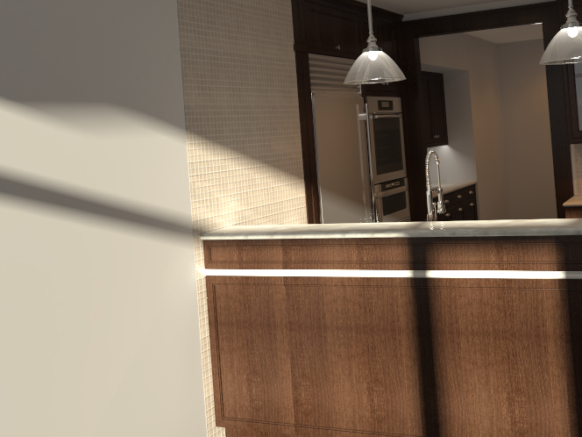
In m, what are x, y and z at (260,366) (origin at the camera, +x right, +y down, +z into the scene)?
(-0.15, 0.73, 4.05)

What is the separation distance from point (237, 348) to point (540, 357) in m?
1.53

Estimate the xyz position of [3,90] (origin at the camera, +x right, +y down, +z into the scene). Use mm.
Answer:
(-1090, -486, 2985)

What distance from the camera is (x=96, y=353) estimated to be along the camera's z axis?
3447 millimetres

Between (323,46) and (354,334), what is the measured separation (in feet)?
7.90

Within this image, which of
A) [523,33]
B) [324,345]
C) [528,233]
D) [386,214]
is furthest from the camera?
[523,33]

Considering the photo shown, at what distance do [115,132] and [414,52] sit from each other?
3.97 m

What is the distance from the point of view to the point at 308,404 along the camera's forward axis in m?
3.94

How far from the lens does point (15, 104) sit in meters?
3.04

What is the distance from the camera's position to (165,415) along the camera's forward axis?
3.85 m

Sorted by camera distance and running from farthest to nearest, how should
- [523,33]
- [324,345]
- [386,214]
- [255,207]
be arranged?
[523,33] → [386,214] → [255,207] → [324,345]

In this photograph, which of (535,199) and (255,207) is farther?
(535,199)

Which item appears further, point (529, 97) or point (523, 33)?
point (529, 97)

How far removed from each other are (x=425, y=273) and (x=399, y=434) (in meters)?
0.78

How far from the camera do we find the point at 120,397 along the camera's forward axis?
11.7 feet

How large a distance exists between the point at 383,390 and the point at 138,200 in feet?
4.76

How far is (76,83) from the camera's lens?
3.32 metres

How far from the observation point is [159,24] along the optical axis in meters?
3.80

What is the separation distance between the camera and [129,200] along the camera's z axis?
3.62 m

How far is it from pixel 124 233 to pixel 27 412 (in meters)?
0.84

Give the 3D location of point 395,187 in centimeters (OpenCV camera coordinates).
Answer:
(88, -26, 651)

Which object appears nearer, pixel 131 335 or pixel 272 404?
pixel 131 335

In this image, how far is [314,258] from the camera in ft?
12.6
